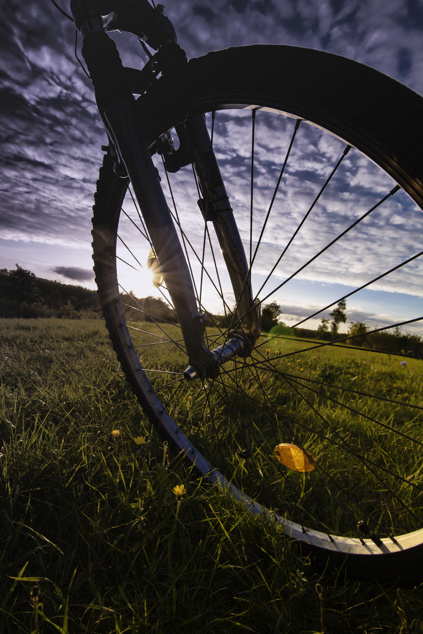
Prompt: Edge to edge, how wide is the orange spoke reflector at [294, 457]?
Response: 29 mm

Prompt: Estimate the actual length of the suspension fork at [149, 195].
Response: 432 mm

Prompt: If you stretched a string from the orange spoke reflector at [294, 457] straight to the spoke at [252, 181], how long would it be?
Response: 329 mm

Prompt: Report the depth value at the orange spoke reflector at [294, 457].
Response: 413 mm

